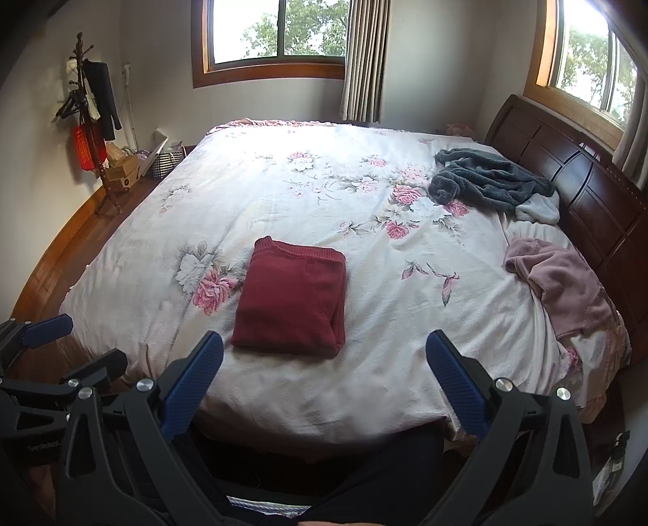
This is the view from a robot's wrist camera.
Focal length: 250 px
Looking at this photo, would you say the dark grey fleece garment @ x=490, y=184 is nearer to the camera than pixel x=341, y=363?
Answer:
No
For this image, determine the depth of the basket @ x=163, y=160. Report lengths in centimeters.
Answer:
176.5 centimeters
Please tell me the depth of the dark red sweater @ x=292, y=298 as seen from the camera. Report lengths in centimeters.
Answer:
54.3 centimeters
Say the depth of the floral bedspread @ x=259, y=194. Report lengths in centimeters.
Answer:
88.5 centimeters
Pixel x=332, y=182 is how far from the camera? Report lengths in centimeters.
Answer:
97.3 centimeters
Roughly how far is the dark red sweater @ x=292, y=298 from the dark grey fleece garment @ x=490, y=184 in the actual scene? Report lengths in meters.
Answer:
0.950 meters
